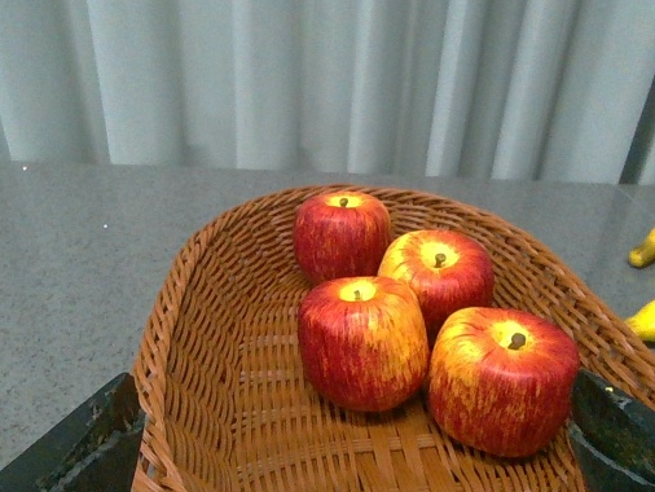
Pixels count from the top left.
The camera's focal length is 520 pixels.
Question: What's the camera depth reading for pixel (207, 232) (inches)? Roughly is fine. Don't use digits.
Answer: Fourteen inches.

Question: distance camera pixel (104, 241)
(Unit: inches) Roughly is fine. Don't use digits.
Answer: Eighteen inches.

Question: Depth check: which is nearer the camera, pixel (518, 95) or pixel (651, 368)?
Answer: Pixel (651, 368).

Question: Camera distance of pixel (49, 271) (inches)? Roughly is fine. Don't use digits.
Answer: Sixteen inches.

